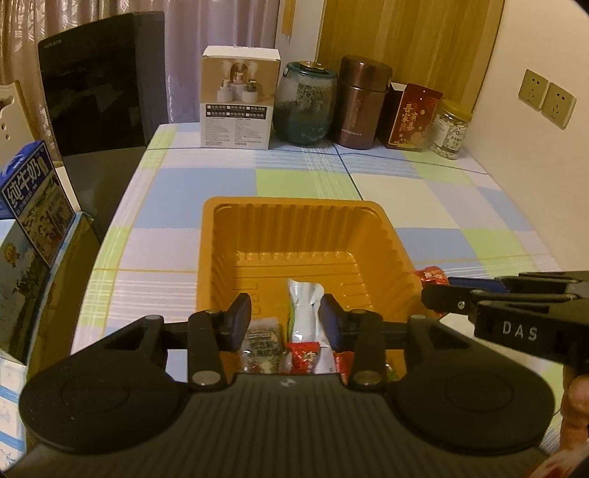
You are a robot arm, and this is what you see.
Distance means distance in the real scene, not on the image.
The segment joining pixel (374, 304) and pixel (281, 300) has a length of 0.11 m.
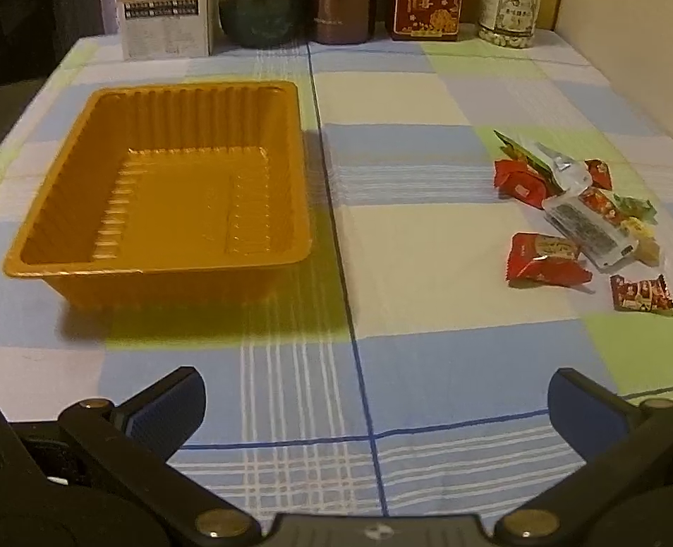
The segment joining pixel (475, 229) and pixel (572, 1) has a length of 0.63 m.
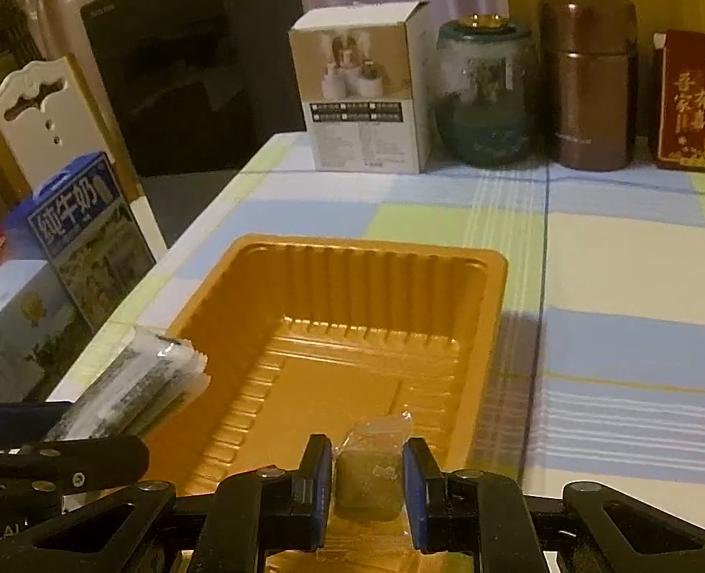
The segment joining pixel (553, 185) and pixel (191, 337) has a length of 0.41 m.
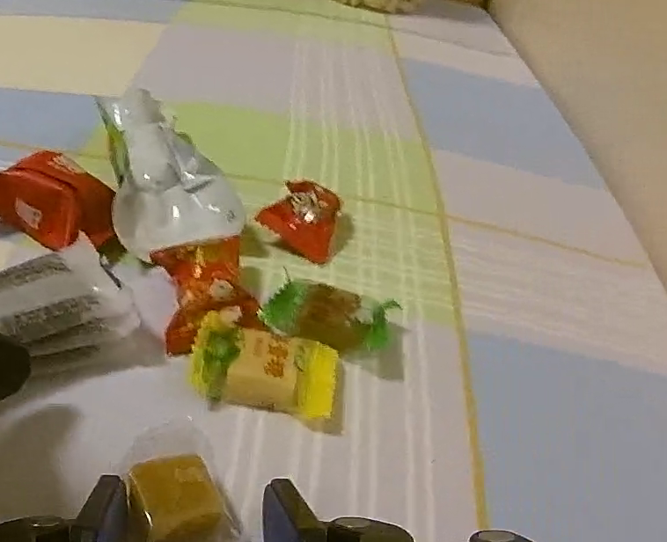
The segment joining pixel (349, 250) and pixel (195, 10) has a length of 0.33 m.
